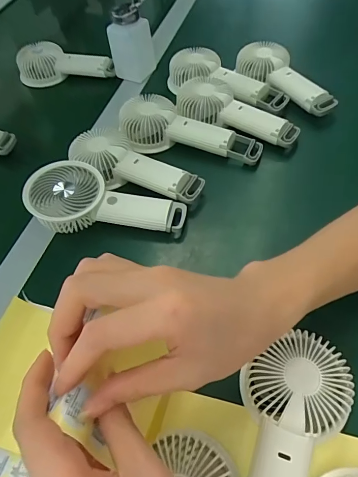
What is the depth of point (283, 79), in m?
0.511
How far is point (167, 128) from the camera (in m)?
0.467
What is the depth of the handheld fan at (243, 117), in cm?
49.9
